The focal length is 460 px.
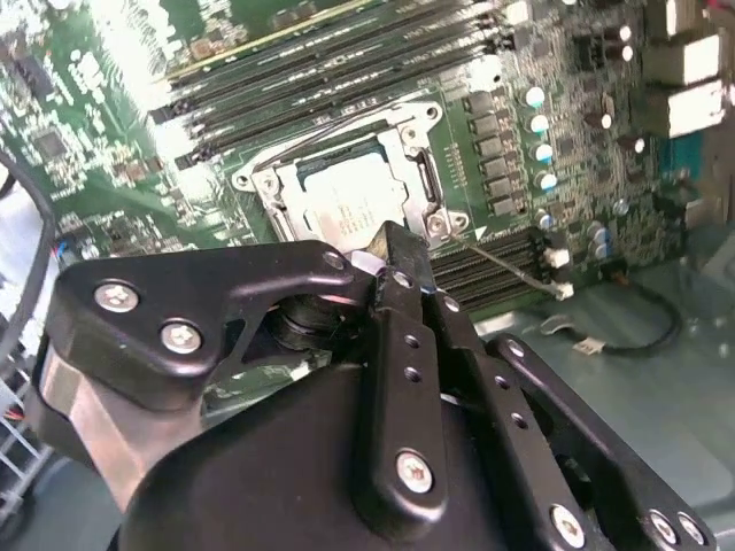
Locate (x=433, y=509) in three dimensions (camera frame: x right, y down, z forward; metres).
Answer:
(0.009, 0.032, 0.061)

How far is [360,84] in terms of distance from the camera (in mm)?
201

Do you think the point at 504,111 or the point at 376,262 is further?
the point at 504,111

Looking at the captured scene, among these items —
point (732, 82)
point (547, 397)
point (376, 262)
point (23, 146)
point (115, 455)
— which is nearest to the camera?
point (115, 455)

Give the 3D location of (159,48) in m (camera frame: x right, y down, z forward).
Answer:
(-0.088, -0.095, 0.192)

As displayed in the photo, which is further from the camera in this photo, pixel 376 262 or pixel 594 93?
pixel 594 93

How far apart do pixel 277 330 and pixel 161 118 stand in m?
0.142

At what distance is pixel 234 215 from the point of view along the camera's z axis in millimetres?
227

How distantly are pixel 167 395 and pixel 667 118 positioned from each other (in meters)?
0.217

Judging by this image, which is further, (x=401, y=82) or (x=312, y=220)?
(x=312, y=220)

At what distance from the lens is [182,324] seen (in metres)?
0.075

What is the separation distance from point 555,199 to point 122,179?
0.704 feet

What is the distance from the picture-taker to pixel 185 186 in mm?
219

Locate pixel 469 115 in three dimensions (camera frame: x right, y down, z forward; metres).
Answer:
(0.048, -0.073, 0.211)

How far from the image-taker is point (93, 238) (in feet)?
0.747

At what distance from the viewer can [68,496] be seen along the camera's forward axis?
0.826ft

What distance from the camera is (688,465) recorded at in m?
0.160

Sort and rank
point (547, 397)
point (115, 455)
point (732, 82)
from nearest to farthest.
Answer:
point (115, 455) → point (547, 397) → point (732, 82)

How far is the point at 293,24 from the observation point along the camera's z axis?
19.0 centimetres

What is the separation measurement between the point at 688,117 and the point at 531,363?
0.146m

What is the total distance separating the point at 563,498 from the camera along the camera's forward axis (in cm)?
7.1

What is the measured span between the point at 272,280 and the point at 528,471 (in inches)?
2.40

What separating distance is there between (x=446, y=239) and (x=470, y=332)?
0.119 meters
